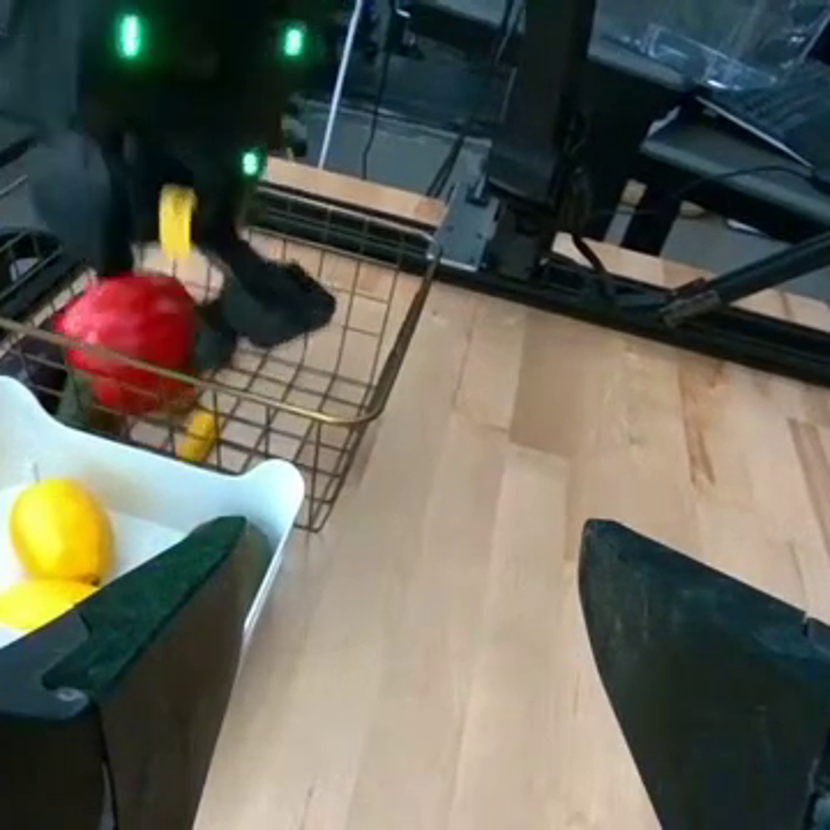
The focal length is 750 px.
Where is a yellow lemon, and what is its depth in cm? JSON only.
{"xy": [56, 522], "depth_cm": 38.2}
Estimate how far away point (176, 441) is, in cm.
50.4
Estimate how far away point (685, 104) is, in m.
0.980
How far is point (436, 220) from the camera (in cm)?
79.2
